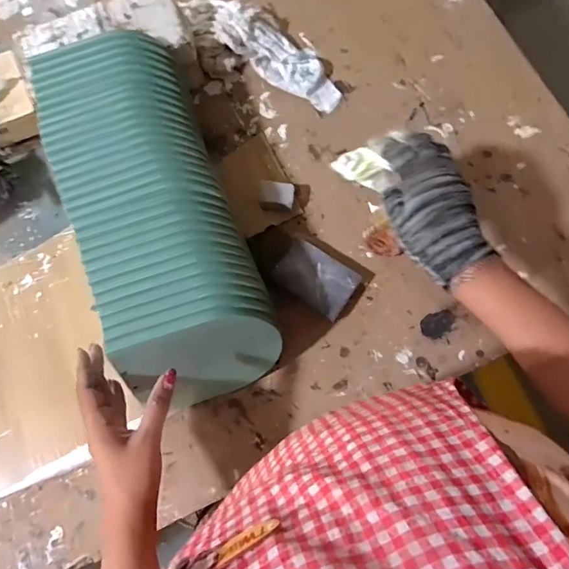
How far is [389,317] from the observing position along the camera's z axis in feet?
1.986

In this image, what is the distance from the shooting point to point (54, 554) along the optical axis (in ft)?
1.767

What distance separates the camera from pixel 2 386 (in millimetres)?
596

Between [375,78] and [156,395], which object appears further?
[375,78]

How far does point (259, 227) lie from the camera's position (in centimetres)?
63.9

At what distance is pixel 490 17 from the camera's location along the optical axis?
2.346 ft

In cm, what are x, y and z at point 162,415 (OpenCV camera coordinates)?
(-11.4, 12.3, 43.9)

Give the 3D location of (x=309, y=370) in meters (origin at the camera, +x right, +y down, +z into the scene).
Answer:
(0.031, 0.108, 0.586)

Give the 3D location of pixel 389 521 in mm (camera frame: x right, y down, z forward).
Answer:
(45, 102, 203)

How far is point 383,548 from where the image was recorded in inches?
7.78

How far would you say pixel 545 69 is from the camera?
194.0 centimetres

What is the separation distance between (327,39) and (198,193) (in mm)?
380

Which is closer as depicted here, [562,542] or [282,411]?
[562,542]

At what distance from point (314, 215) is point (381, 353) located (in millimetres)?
212

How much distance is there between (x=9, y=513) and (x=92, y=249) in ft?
1.102

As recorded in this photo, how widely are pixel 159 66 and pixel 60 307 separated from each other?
342mm

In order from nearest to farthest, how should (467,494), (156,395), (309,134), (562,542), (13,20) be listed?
(562,542) → (467,494) → (156,395) → (309,134) → (13,20)

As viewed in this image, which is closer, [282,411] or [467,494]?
[467,494]

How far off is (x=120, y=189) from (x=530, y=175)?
0.542m

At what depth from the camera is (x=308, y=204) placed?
66.1 cm

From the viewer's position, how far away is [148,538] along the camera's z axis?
1.344ft

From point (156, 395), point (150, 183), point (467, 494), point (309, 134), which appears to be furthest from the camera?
point (309, 134)

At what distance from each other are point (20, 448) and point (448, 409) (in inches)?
21.27
